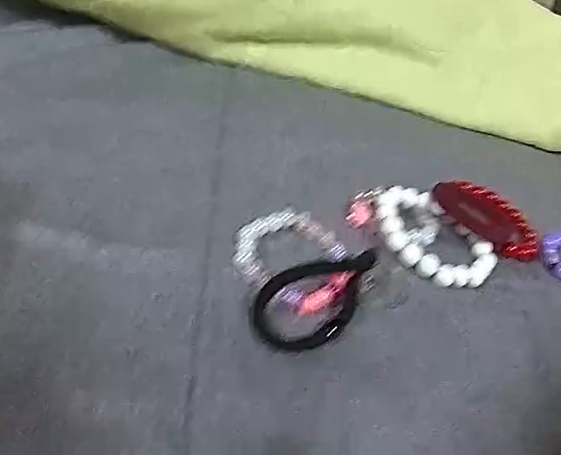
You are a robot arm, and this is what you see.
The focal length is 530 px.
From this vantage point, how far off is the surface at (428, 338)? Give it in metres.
0.22
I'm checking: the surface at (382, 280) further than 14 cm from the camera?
yes
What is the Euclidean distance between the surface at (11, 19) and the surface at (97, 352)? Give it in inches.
13
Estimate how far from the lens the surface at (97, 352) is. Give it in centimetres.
17
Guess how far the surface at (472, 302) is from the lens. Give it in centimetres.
24
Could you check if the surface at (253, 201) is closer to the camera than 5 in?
no
